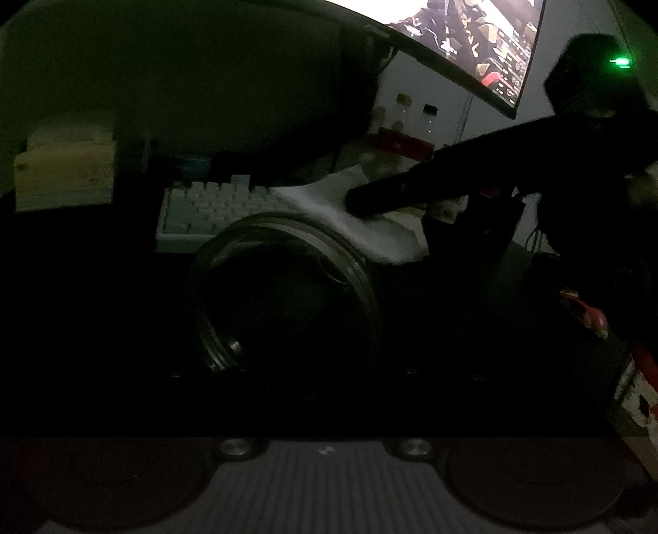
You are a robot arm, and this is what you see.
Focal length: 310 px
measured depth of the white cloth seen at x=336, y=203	0.156 metres
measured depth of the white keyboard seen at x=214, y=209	0.300 metres
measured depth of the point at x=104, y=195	0.300 metres
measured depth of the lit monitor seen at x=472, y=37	0.275 metres
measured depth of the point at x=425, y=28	0.254 metres
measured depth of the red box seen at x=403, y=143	0.555 metres
